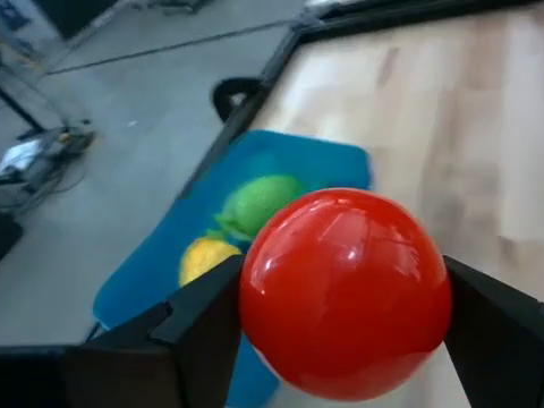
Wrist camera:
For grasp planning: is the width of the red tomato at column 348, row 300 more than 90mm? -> Nope.
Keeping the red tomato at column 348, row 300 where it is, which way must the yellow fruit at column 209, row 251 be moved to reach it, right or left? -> right
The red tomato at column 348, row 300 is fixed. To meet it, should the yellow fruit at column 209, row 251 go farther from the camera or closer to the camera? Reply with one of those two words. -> closer
